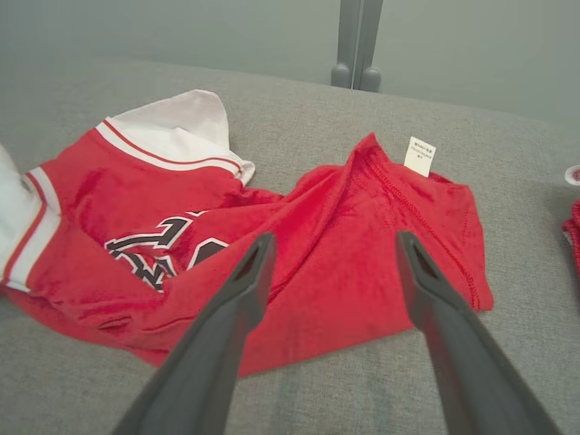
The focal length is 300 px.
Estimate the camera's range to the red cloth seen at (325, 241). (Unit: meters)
The depth is 0.198 meters.
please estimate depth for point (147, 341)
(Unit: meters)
Around 0.166 meters.
